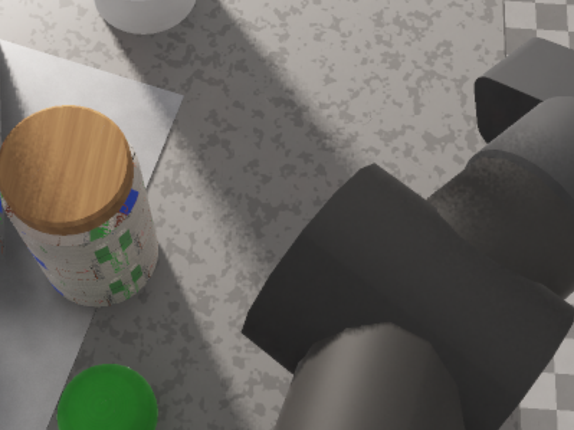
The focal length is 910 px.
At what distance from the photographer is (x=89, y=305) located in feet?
1.82

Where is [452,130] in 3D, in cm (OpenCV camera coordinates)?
(11.2, -5.7, 62.3)

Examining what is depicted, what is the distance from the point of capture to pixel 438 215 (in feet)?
1.17

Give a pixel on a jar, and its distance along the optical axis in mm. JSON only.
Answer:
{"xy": [79, 203], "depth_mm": 442}

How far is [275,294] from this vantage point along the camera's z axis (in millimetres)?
336

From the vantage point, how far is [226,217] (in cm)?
59.1

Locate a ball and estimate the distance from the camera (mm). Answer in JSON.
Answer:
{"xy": [107, 414], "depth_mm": 485}

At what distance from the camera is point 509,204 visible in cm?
35.6

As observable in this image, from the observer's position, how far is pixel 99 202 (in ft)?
1.45

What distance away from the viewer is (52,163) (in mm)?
449

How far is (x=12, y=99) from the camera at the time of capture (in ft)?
2.01
